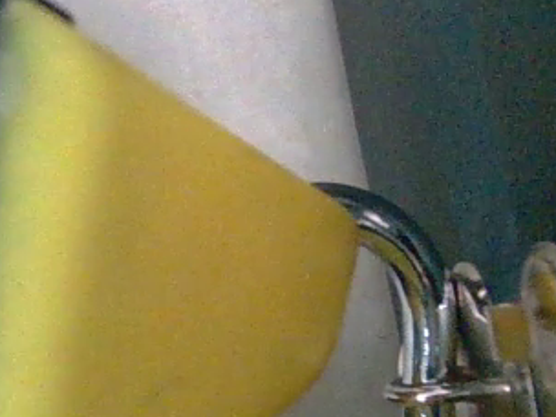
Which of the spot at pixel 416,105 and the spot at pixel 291,30 is at the front, depth-wise?
Answer: spot at pixel 416,105
What depth does the camera see the spot at pixel 465,267 at? (Unit: centimetres)
Answer: 7.1
which one is more distant the spot at pixel 458,44 or the spot at pixel 379,75
Answer: spot at pixel 379,75
From the spot at pixel 416,105, how far is the spot at pixel 130,15? (Unit: centimetres)
Answer: 6.3
Find the distance between the spot at pixel 130,15 and the camera. (Unit: centimetres)
Answer: 12.5
I need to know: is the spot at pixel 370,33 over 20cm from the camera? (Y/N)
Answer: N
